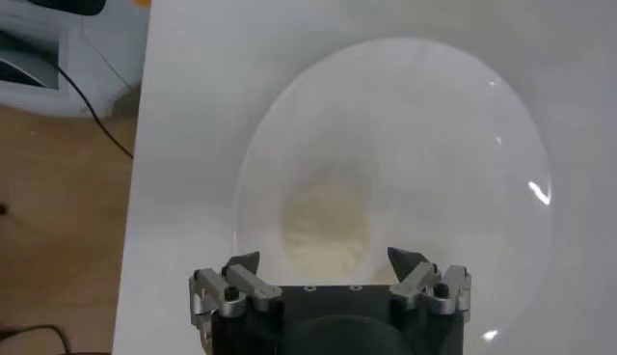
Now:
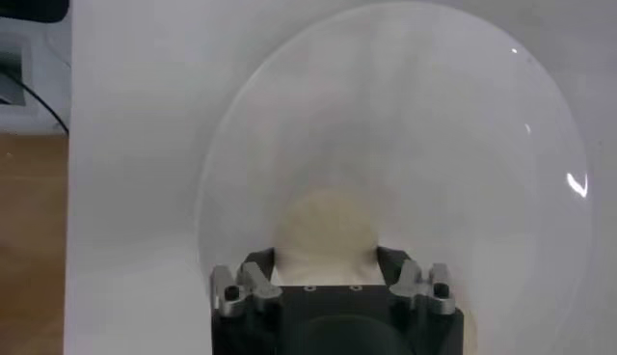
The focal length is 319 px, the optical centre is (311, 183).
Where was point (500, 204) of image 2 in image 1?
[476, 205]
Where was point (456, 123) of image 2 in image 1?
[444, 136]
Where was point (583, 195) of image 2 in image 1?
[546, 203]
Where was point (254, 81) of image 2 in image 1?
[285, 91]
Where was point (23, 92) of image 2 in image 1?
[58, 76]
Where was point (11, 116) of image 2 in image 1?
[45, 98]
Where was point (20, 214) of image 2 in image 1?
[39, 189]
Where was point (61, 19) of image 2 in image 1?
[97, 13]
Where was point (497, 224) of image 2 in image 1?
[473, 221]
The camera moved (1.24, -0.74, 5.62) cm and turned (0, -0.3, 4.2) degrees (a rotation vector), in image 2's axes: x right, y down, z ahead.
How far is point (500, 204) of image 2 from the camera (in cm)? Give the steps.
Match in image 1: (476, 205)
Lens distortion: small
Corrected for the turn = (476, 205) rotated by (0, 0.3, -4.2) degrees = (479, 193)
Parallax in x = 479 - 500 = -21 px
Pixels from centre = 479 - 311 = 168 px
Depth = (focal length × move right - pixels from centre × move ahead) / parallax = (319 × 1.24 - 168 × 5.62) / (-21) = (395.56 - 944.16) / (-21) = -548.6 / (-21) = 26.1 cm
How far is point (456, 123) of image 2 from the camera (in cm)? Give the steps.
Match in image 1: (444, 136)
Lens distortion: small
Corrected for the turn = (444, 136) rotated by (0, 0.3, -4.2) degrees = (442, 126)
Parallax in x = 442 - 456 = -14 px
Pixels from centre = 442 - 311 = 131 px
Depth = (focal length × move right - pixels from centre × move ahead) / parallax = (319 × 1.24 - 131 × 5.62) / (-14) = (395.56 - 736.22) / (-14) = -340.66 / (-14) = 24.3 cm
